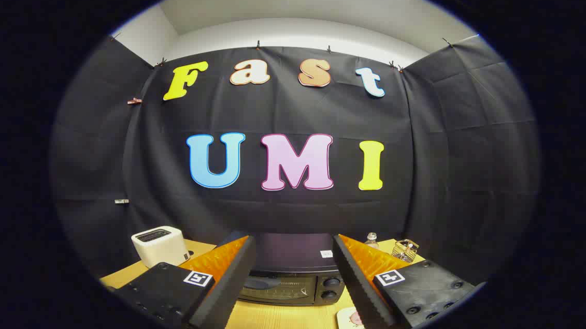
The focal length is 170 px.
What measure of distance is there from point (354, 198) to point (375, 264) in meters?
0.836

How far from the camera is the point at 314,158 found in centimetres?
84.4

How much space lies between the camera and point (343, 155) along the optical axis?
869mm

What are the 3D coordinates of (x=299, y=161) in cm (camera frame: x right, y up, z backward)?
(3.0, 1.6, -83.1)

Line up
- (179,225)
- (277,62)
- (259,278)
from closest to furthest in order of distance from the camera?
(259,278)
(179,225)
(277,62)

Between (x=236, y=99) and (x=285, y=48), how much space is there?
571 millimetres

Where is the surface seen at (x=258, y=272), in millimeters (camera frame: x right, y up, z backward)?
(-70, -251, -271)

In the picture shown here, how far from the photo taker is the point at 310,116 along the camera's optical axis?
86.6cm

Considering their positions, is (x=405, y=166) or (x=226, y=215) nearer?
(x=226, y=215)

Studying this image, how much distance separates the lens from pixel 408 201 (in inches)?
35.94

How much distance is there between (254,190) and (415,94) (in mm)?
1360

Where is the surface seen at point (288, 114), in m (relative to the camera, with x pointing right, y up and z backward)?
(-0.024, 0.302, -0.849)

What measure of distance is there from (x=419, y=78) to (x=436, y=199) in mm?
1061

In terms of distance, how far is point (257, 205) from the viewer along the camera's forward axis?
0.779 m

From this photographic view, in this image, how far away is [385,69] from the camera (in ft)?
3.316

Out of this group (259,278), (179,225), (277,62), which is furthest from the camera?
(277,62)

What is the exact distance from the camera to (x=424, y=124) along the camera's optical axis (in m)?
0.892

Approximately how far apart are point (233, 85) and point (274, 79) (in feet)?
0.782

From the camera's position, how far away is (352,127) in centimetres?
89.6

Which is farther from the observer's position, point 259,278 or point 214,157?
point 214,157

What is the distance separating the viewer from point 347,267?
0.087 meters

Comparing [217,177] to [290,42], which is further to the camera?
[290,42]

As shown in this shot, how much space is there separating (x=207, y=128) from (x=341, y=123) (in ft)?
2.346
